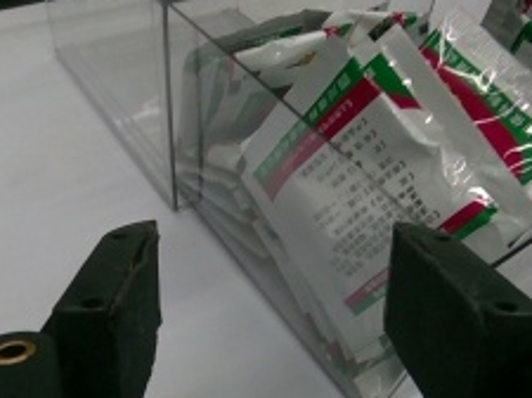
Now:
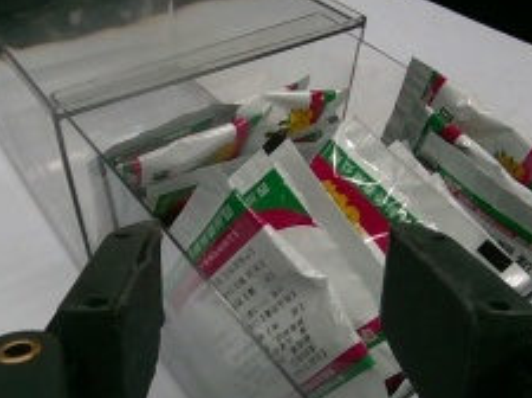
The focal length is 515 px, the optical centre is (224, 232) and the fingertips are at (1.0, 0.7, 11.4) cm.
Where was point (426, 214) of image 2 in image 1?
[530, 102]
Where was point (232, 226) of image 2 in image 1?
[348, 94]
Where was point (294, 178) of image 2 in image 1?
[401, 63]
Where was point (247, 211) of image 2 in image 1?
[364, 79]
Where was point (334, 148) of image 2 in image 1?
[439, 38]
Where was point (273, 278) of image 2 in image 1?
[383, 148]
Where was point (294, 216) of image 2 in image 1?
[400, 97]
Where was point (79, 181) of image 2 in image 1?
[174, 78]
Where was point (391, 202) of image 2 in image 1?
[494, 91]
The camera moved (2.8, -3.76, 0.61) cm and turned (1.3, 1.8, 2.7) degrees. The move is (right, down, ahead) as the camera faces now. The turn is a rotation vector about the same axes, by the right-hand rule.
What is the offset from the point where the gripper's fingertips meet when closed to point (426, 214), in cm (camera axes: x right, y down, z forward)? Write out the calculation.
In image 1: (530, 102)
Lens distortion: small
With the camera's turn undone = (530, 102) rotated by (-1.3, -1.8, -2.7) degrees = (501, 103)
Parallax in y = 103 - 214 = -111 px
Pixels from centre = 103 - 232 = -129 px
Depth = (focal length * move down - pixels from centre * move ahead) / parallax = (515 * (-3.76) - (-129) * 0.61) / (-111) = (-1936.4 - (-78.69)) / (-111) = -1857.71 / (-111) = 16.7 cm
Right of the camera = (x - centre x) * depth / focal length = (426 - 224) * 16.7 / 515 = 6.6 cm
Down from the camera = (y - centre y) * depth / focal length = (214 - 232) * 16.7 / 515 = -0.6 cm
Offset = (right, down, depth) - fingertips = (6.6, -0.6, 16.7) - (1.0, 0.7, 11.4) = (5.6, -1.3, 5.3) cm
Is that point where the fingertips would close? no
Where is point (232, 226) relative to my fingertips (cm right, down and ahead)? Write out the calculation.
In image 1: (348, 94)
Lens distortion: small
With the camera's turn undone = (348, 94) rotated by (-1.3, -1.8, -2.7) degrees = (324, 102)
Parallax in y = 102 - 226 = -124 px
Pixels from centre = 102 - 232 = -130 px
Depth = (focal length * move down - pixels from centre * move ahead) / parallax = (515 * (-3.76) - (-130) * 0.61) / (-124) = (-1936.4 - (-79.3)) / (-124) = -1857.1 / (-124) = 15.0 cm
Right of the camera = (x - centre x) * depth / focal length = (232 - 224) * 15.0 / 515 = 0.2 cm
Down from the camera = (y - centre y) * depth / focal length = (226 - 232) * 15.0 / 515 = -0.2 cm
Offset = (right, down, depth) - fingertips = (0.2, -0.2, 15.0) - (1.0, 0.7, 11.4) = (-0.8, -0.9, 3.6) cm
Is that point where the fingertips would close? no
